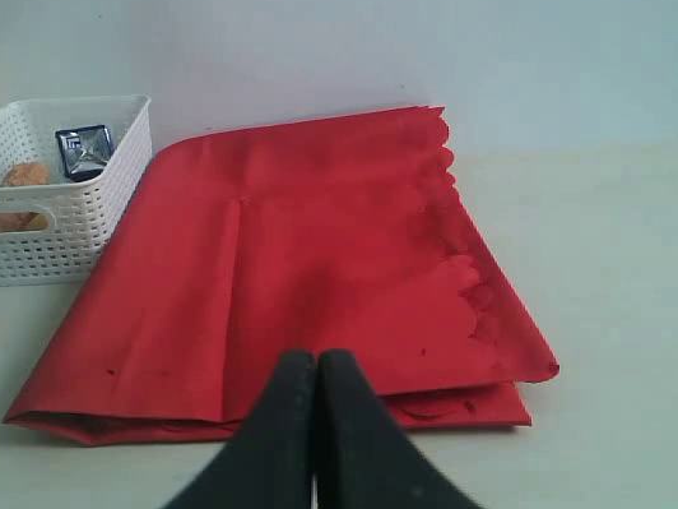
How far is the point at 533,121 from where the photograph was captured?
2.241ft

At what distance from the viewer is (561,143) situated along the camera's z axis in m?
0.698

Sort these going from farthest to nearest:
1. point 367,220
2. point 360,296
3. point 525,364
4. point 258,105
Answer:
point 258,105 → point 367,220 → point 360,296 → point 525,364

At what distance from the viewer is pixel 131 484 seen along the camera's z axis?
33.5 cm

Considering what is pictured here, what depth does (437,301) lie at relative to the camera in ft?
1.404

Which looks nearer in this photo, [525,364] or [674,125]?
[525,364]

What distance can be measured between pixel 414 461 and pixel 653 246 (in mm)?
506

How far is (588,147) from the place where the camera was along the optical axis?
2.296 feet

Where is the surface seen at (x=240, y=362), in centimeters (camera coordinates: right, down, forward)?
(-6.3, 6.8, 40.0)

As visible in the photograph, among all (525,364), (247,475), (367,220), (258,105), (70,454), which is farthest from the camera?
(258,105)

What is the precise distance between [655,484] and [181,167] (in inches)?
18.61

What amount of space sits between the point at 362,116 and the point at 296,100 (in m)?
0.074

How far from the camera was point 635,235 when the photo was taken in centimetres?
54.0

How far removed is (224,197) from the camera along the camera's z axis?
589 mm

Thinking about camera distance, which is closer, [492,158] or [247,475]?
[247,475]

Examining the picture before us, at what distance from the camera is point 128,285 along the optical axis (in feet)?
1.488

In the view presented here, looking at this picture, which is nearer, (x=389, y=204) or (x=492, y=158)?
(x=389, y=204)

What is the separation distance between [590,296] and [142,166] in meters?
0.409

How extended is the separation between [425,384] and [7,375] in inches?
10.57

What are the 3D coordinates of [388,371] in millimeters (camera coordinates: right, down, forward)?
(29, 69, 376)

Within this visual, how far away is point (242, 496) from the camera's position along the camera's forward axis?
72 mm

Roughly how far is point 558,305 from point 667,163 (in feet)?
0.965

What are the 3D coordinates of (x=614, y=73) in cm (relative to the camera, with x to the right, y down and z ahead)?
(28.4, -18.7, 65.7)
